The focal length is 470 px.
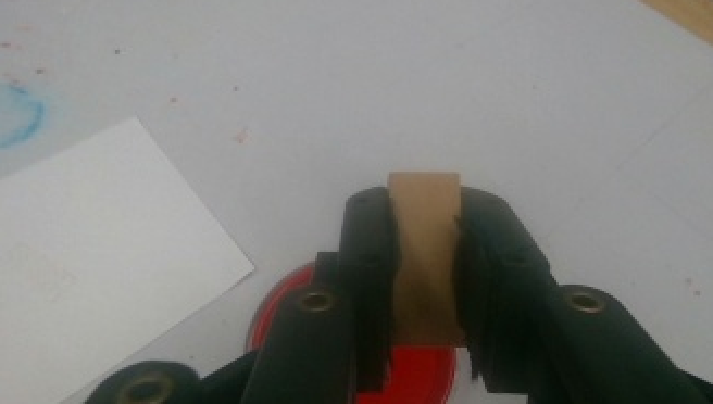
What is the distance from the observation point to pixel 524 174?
24.2cm

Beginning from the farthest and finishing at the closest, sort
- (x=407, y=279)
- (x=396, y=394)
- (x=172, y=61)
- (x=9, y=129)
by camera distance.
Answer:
1. (x=172, y=61)
2. (x=9, y=129)
3. (x=396, y=394)
4. (x=407, y=279)

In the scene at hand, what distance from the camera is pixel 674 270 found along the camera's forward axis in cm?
21.6

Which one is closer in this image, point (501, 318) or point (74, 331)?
point (501, 318)

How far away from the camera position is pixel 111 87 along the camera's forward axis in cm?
25.5

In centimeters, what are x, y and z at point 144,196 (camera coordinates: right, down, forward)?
(-9.6, -0.2, 21.9)

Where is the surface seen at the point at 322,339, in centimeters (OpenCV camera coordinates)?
(-0.5, 1.9, 6.5)

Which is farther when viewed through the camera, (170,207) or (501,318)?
(170,207)

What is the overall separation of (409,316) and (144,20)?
0.265 meters

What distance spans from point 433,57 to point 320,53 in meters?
0.068

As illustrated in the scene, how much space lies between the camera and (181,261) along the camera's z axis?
0.667ft

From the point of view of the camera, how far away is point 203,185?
0.225m

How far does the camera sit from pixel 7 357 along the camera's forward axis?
178 mm

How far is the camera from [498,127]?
0.258 metres

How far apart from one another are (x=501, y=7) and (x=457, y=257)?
0.276 metres

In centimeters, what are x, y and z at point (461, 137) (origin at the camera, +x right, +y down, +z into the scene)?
(5.7, -3.4, 25.2)

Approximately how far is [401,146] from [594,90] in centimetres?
13.2

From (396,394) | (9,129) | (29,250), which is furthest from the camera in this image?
(9,129)

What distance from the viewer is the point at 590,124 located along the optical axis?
26.5 cm

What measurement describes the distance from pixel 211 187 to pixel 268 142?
0.121 ft

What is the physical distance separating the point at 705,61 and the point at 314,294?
0.351 meters

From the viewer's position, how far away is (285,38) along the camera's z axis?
285 millimetres

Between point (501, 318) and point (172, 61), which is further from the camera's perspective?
point (172, 61)
